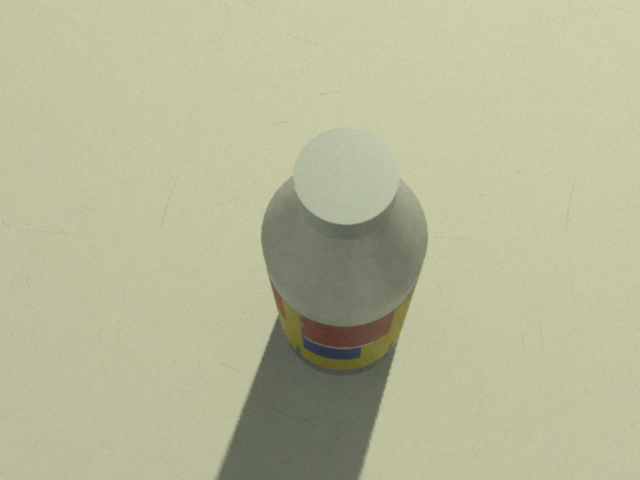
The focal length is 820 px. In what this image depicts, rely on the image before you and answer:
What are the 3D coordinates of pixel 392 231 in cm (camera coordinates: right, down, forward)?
(2.2, -0.3, 25.1)

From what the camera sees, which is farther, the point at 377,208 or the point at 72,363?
the point at 72,363

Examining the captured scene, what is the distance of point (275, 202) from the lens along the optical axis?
27.3 cm

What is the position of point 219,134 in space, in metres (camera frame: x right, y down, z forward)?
(-0.051, -0.054, 0.415)

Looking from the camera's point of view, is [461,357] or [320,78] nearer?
[461,357]

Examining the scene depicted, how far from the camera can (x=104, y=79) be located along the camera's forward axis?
0.427 meters

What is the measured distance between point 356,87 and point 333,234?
204 mm

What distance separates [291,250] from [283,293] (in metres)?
0.024

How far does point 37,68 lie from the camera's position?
1.411ft

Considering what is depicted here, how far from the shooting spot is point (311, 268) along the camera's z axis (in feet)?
0.841

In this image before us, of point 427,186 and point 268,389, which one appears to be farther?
point 427,186

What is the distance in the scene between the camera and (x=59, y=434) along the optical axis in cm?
36.7

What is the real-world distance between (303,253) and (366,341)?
2.77 inches

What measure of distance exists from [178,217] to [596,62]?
229mm

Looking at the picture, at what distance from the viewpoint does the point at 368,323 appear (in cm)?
28.4

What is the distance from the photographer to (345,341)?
0.305m

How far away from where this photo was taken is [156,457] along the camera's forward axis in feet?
1.190

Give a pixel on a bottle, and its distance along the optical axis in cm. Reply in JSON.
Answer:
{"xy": [344, 251], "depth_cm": 24.7}
